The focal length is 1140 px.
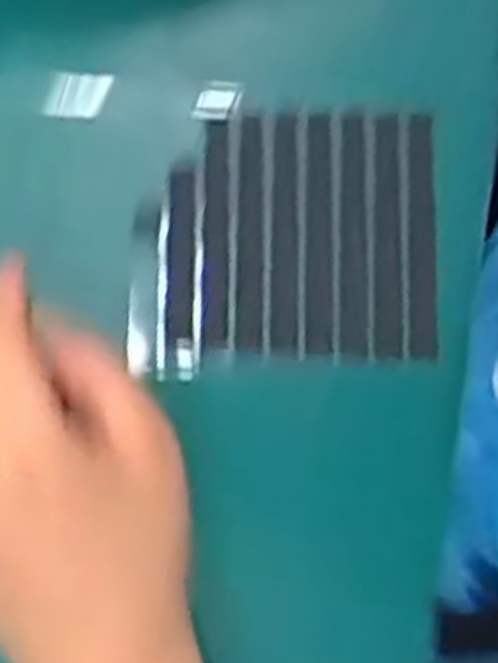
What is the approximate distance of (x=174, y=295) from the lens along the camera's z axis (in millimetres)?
396

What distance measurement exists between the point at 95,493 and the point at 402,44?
0.211 metres

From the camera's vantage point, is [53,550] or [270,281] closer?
[53,550]

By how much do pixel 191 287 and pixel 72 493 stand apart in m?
0.104

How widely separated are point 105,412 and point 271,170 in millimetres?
111

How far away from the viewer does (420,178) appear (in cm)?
40.1

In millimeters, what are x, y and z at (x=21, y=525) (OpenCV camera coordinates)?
(-63, 54, 314)

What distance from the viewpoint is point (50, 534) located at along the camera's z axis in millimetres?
316

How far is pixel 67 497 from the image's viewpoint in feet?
1.041

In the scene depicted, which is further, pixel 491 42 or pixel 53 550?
pixel 491 42

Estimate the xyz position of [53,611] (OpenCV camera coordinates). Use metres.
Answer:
(-0.054, 0.077, 0.316)

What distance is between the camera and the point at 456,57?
434mm

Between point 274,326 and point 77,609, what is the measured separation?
12.4 cm

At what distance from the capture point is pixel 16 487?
0.312 metres

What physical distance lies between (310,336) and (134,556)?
10.7 cm

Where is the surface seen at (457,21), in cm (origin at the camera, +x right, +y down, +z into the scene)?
(7.7, -11.5, 42.5)

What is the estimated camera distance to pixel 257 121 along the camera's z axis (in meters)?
0.393

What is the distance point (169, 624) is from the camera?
32.7 centimetres

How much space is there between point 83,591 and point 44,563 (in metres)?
0.014

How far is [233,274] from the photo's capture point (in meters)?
0.393
